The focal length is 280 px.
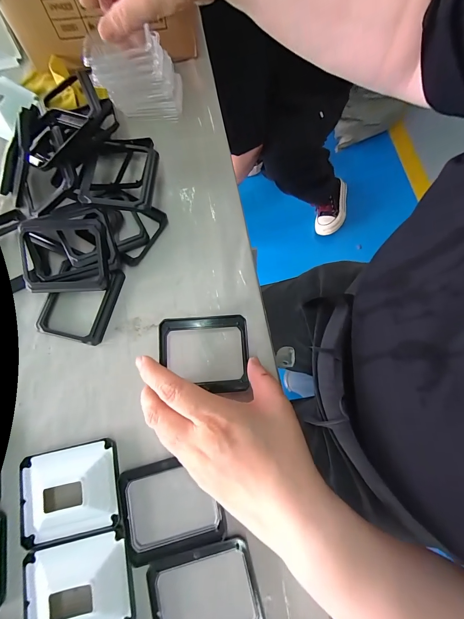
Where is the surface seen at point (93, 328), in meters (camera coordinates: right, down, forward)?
(-0.133, 0.018, 0.265)

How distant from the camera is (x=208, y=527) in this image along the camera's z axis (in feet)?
0.740

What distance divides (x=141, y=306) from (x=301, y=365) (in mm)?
299

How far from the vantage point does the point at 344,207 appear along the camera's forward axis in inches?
42.42

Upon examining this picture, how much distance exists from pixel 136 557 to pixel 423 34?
48.3cm

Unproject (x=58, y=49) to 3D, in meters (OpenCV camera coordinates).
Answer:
(-0.203, -0.304, 0.324)

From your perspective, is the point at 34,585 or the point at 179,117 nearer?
the point at 34,585

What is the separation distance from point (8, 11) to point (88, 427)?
1.409ft

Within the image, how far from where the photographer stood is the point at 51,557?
21.5cm

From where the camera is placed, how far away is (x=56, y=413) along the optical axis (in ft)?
0.822

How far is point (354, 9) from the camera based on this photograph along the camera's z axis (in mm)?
230

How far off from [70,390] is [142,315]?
9.4 cm

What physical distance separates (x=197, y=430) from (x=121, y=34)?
13.74 inches

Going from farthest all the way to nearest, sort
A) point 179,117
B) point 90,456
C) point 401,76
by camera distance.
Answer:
1. point 179,117
2. point 401,76
3. point 90,456

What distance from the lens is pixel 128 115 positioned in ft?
1.068

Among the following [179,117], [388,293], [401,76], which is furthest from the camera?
[179,117]

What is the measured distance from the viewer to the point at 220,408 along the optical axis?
188mm

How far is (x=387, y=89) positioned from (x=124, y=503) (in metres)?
0.451

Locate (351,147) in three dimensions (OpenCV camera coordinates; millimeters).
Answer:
(518, -703, 1199)

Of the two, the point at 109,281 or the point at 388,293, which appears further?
the point at 109,281

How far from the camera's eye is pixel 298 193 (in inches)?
35.43

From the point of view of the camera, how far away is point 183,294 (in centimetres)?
28.0

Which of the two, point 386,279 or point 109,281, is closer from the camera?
point 386,279
